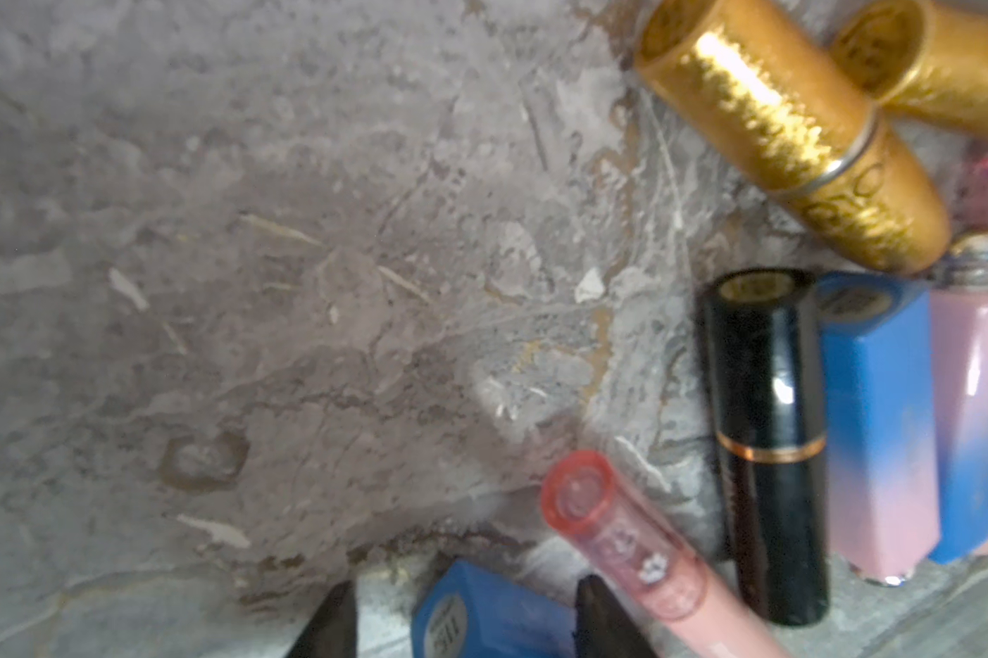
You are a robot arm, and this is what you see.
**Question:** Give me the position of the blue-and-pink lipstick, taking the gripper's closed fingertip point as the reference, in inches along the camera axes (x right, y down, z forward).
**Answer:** (0.2, 0.2, -0.4)

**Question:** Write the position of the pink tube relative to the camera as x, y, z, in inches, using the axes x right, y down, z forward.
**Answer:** (1.6, 1.9, 3.8)

